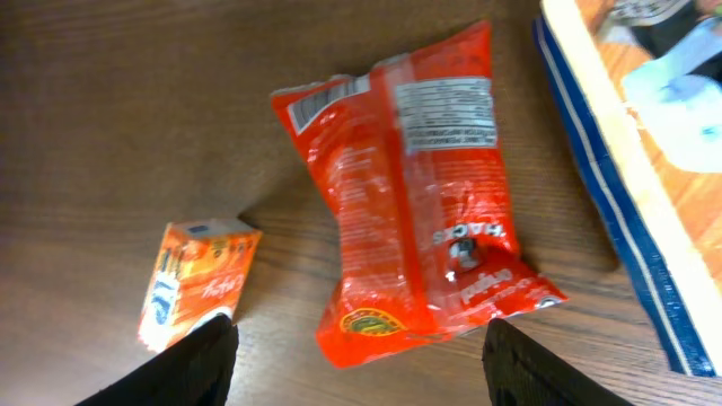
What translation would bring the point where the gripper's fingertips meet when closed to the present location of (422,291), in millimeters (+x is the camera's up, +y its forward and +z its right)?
(-1, 49, 26)

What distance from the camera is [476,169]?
0.152 m

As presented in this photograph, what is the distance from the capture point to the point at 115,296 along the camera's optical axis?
0.297 m

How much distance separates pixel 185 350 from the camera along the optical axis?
7.2 centimetres

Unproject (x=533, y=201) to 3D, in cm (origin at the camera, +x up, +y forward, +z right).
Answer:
(0.0, 17.1, 8.2)

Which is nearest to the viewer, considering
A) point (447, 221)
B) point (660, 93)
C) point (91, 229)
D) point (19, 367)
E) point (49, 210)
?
point (660, 93)

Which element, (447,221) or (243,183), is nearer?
(447,221)

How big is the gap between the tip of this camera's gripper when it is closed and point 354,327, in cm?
6.8

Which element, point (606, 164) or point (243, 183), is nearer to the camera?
point (606, 164)

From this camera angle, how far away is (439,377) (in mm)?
191

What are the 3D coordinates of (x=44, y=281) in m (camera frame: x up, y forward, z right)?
(-0.074, 0.338, -0.292)

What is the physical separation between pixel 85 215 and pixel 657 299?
0.385 m

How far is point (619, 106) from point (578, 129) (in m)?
0.017

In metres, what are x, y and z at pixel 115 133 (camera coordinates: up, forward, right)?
(0.054, 0.290, -0.194)

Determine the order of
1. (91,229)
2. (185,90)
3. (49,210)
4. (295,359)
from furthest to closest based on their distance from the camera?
(49,210), (91,229), (185,90), (295,359)

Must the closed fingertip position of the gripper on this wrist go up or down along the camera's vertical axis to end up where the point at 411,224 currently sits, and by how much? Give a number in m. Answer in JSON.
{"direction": "up", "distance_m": 0.025}

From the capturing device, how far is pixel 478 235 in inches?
6.02

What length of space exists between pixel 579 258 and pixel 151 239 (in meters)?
0.281

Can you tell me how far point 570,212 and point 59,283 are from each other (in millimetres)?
408

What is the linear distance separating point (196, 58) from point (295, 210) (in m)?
0.131

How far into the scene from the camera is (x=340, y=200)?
0.516 feet

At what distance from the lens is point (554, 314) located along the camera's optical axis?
16.9 centimetres

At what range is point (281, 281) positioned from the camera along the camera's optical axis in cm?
23.0

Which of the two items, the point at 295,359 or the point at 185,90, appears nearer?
the point at 295,359

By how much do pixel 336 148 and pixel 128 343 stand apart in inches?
10.29

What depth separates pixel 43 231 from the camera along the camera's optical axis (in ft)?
1.102

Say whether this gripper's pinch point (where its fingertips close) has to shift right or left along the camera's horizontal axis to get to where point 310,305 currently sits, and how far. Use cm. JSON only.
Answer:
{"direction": "left", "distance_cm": 2.8}
